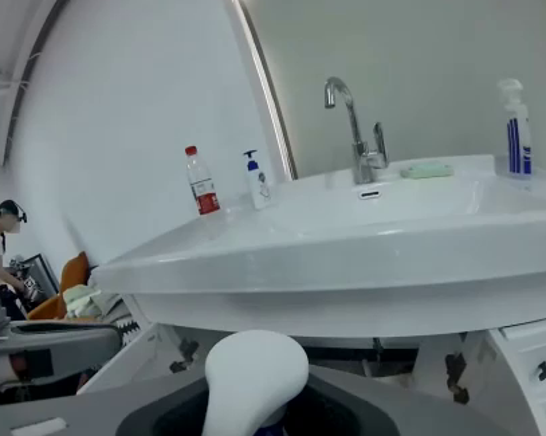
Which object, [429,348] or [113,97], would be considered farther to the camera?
[113,97]

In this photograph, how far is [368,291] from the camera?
17.6 cm

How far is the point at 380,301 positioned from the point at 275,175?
55.7 cm

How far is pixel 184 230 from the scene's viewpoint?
486mm

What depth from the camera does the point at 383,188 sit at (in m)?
0.460

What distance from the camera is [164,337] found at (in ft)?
1.074

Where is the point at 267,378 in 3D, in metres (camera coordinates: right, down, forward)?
(-0.001, 0.057, 0.058)

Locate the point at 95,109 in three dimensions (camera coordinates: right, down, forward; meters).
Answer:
(-0.899, -0.621, 0.823)

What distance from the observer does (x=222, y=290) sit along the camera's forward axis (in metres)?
0.194

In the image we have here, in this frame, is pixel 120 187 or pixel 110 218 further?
pixel 110 218

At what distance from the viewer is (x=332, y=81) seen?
407 mm

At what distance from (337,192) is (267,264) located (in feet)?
1.338

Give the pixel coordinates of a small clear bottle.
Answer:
(252,389)

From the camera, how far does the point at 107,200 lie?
3.148 feet

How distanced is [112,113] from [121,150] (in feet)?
0.660

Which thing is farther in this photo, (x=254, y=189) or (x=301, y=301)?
(x=254, y=189)

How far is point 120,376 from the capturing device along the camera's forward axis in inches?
8.67

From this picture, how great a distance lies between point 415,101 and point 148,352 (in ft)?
3.398
